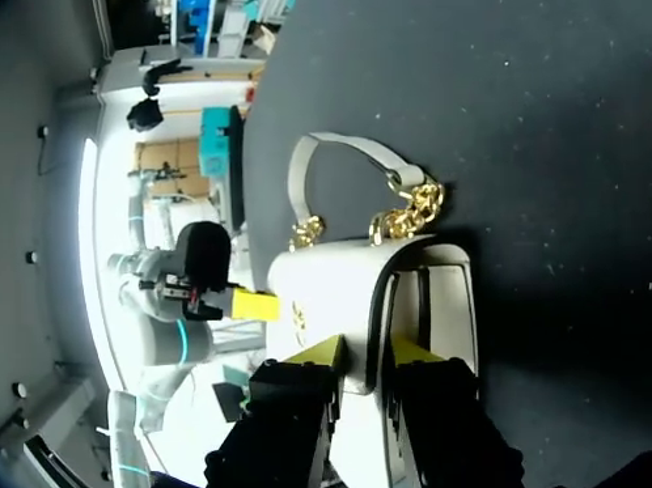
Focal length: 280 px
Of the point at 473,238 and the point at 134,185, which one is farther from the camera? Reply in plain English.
the point at 134,185

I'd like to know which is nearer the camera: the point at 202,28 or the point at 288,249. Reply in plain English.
The point at 288,249 is nearer the lens.

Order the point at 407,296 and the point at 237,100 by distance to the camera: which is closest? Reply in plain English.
It's the point at 407,296.

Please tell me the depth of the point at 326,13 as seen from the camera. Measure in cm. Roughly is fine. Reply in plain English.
Its depth is about 22 centimeters.

